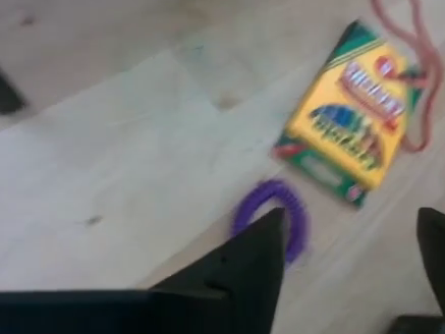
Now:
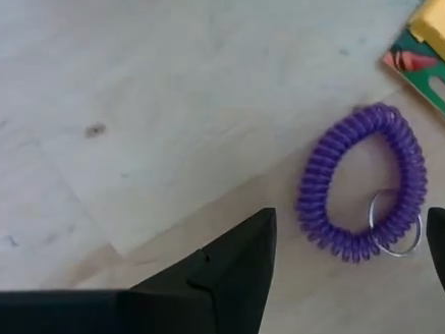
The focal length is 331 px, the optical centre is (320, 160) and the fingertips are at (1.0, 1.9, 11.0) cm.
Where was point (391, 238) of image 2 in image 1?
[292, 258]
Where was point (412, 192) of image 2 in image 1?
[304, 228]
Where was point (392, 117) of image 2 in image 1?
[280, 186]
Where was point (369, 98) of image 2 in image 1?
[267, 175]
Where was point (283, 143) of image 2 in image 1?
[215, 211]
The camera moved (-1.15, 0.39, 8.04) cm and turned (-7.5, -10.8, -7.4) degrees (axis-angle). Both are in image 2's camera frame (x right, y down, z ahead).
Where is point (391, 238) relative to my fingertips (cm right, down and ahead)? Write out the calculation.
Match in image 1: (292, 258)
Lens distortion: small
Without the rotation = (292, 258) rotated by (7.5, 10.8, 7.4) degrees = (345, 212)
Parallax in x = 345 − 391 = -46 px
Pixels from centre = 345 − 320 = 25 px
Depth = (focal length × move right − pixels from centre × move ahead) ÷ parallax = (331 × (-1.15) − 25 × 8.04) ÷ (-46) = (-380.65 − 201) ÷ (-46) = -581.65 ÷ (-46) = 12.6 cm
Right of the camera = (x − centre x) × depth ÷ focal length = (391 − 320) × 12.6 ÷ 331 = 2.7 cm
Down from the camera = (y − centre y) × depth ÷ focal length = (238 − 160) × 12.6 ÷ 331 = 3.0 cm
Offset = (right, down, depth) − fingertips = (2.7, 3.0, 12.6) − (1.0, 1.9, 11.0) = (1.7, 1.1, 1.6) cm
If I closed now, would that point be between the fingertips? maybe
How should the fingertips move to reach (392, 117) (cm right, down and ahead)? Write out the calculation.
Match in image 1: (280, 186)
Lens distortion: small
Without the rotation = (280, 186) rotated by (7.5, 10.8, 7.4) degrees = (342, 141)
Parallax in x = 342 − 392 = -50 px
Pixels from centre = 342 − 320 = 22 px
Depth = (focal length × move right − pixels from centre × move ahead) ÷ parallax = (331 × (-1.15) − 22 × 8.04) ÷ (-50) = (-380.65 − 176.88) ÷ (-50) = -557.53 ÷ (-50) = 11.2 cm
Right of the camera = (x − centre x) × depth ÷ focal length = (392 − 320) × 11.2 ÷ 331 = 2.4 cm
Down from the camera = (y − centre y) × depth ÷ focal length = (117 − 160) × 11.2 ÷ 331 = -1.5 cm
Offset = (right, down, depth) − fingertips = (2.4, -1.5, 11.2) − (1.0, 1.9, 11.0) = (1.4, -3.4, 0.2) cm
If I closed now, would that point be between the fingertips? no
